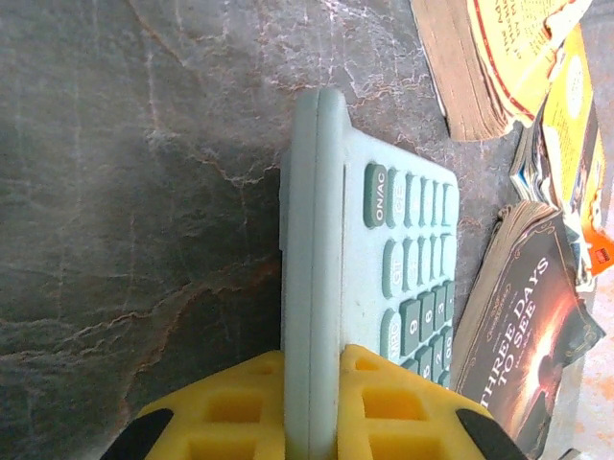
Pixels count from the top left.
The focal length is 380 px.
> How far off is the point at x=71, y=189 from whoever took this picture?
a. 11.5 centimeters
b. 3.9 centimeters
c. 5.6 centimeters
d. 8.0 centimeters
d
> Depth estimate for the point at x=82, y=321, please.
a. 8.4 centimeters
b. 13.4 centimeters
a
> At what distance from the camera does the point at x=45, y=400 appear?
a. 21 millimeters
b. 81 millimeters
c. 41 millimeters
b
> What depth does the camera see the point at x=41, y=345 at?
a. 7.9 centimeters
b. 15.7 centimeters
a
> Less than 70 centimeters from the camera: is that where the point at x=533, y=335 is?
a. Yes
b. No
a
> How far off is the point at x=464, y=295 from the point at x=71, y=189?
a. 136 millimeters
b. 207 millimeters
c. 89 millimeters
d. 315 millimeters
b
